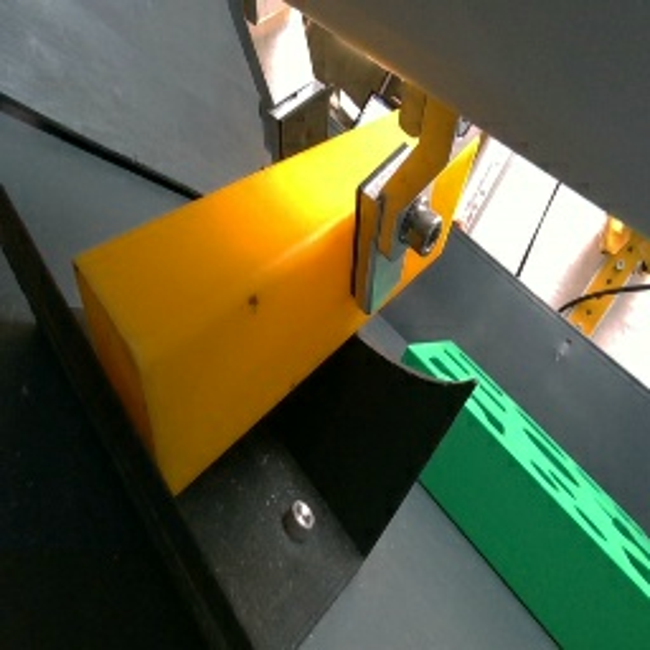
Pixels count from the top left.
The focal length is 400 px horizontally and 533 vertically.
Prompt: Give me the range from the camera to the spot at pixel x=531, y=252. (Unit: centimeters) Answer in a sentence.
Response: Looking through the camera, the spot at pixel x=531, y=252 is about 62.4 cm away.

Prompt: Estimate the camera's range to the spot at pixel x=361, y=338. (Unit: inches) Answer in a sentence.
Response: Looking through the camera, the spot at pixel x=361, y=338 is about 6.3 in away.

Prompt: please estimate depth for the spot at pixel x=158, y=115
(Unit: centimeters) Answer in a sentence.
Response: From where the picture was taken, the spot at pixel x=158, y=115 is about 35.0 cm away.

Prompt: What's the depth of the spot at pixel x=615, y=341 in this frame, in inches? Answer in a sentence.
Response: The distance between the lens and the spot at pixel x=615, y=341 is 23.0 in.

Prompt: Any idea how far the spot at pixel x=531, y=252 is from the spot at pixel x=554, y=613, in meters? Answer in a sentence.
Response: The Euclidean distance from the spot at pixel x=531, y=252 to the spot at pixel x=554, y=613 measures 0.493 m.

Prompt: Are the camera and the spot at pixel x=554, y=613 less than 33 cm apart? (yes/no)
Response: yes

